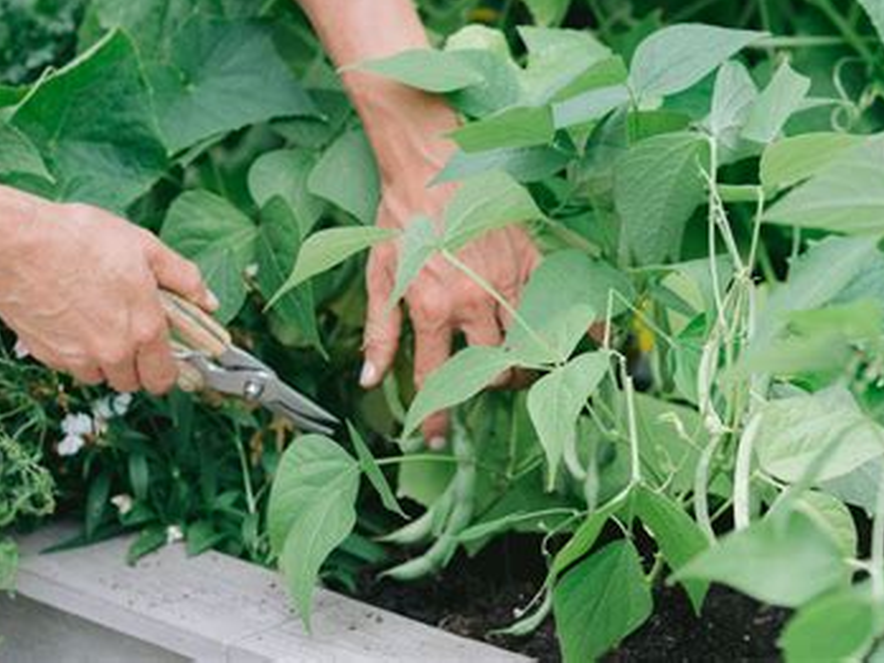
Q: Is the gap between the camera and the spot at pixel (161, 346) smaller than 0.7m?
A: no
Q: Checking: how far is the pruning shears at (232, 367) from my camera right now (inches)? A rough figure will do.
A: 75
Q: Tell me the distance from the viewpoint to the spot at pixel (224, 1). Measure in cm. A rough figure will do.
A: 223
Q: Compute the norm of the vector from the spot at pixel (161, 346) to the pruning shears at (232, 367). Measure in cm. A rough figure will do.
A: 7
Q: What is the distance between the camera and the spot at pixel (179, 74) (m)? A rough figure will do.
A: 2.13
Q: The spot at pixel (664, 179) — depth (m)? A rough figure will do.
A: 1.80
